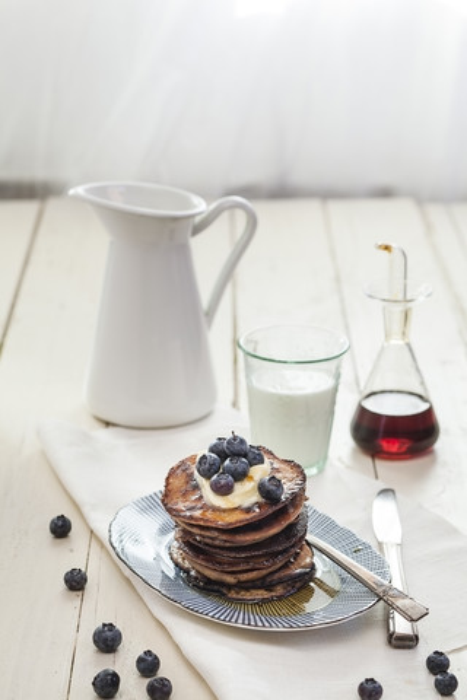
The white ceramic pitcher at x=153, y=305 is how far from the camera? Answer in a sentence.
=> Along the camera's viewing axis, the white ceramic pitcher at x=153, y=305 is 157 cm out.
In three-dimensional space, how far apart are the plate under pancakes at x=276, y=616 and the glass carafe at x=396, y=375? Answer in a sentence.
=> The estimated distance from the glass carafe at x=396, y=375 to the plate under pancakes at x=276, y=616 is 34 cm.
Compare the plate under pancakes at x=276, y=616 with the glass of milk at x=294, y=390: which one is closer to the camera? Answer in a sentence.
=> Comparing how far the plate under pancakes at x=276, y=616 and the glass of milk at x=294, y=390 are from the camera, the nearer is the plate under pancakes.
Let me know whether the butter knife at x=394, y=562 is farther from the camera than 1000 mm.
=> yes
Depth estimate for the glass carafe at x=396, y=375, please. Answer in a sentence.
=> The camera sees the glass carafe at x=396, y=375 at a depth of 156 cm.
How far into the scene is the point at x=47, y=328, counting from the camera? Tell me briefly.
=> The point at x=47, y=328 sits 185 cm from the camera.
